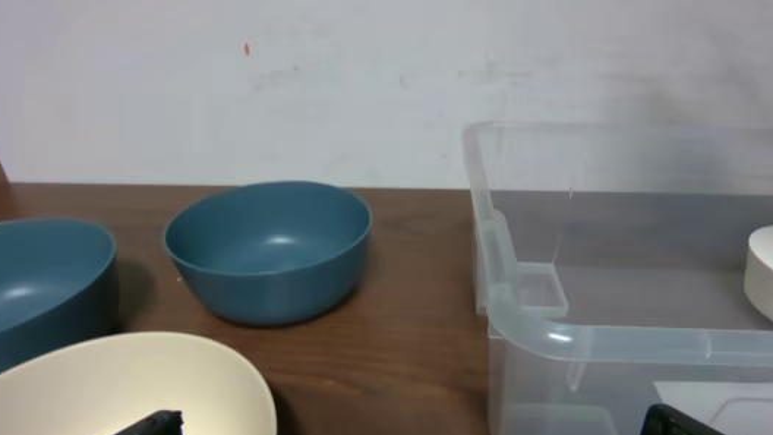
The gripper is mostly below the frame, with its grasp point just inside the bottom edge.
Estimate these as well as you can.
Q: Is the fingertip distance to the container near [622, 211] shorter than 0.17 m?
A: nope
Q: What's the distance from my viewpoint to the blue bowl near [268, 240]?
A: 0.469 m
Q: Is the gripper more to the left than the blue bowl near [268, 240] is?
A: nope
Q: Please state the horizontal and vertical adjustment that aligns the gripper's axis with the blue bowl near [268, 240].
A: left: 0.133 m, down: 0.113 m
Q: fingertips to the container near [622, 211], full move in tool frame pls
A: right: 0.190 m, down: 0.067 m, forward: 0.318 m
